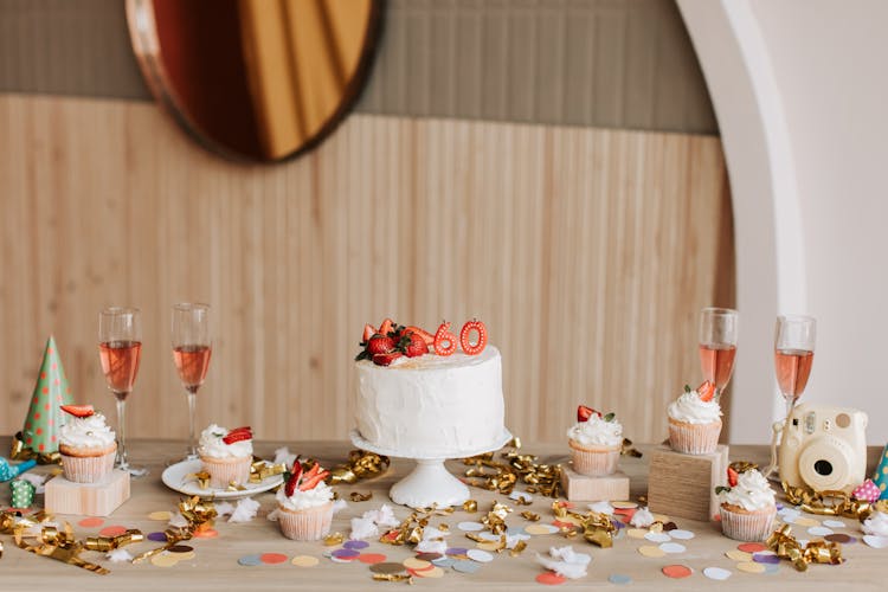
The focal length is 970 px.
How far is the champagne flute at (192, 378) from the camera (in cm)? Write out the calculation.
Endpoints: (192, 302), (192, 457)
Real span: about 26.4 cm
Apparent span = 457 - 302 = 155 px
Distance from the camera = focal length * real span / apparent span = 970 * 26.4 / 155 = 165.2 cm
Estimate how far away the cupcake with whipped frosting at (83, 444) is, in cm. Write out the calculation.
Endpoints: (87, 405), (87, 483)
Real span: about 12.0 cm
Apparent span = 483 - 405 = 78 px
Distance from the camera = focal length * real span / apparent span = 970 * 12.0 / 78 = 149.2 cm
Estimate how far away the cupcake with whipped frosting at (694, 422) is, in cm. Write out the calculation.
Endpoints: (705, 380), (704, 455)
Real span: about 11.4 cm
Apparent span = sqrt((705 - 704)^2 + (455 - 380)^2) = 75 px
Distance from the camera = focal length * real span / apparent span = 970 * 11.4 / 75 = 147.4 cm
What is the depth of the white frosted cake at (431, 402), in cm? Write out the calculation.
Endpoints: (351, 434), (511, 435)
Real span: about 24.9 cm
Apparent span = sqrt((511 - 351)^2 + (435 - 434)^2) = 160 px
Distance from the camera = focal length * real span / apparent span = 970 * 24.9 / 160 = 151.0 cm
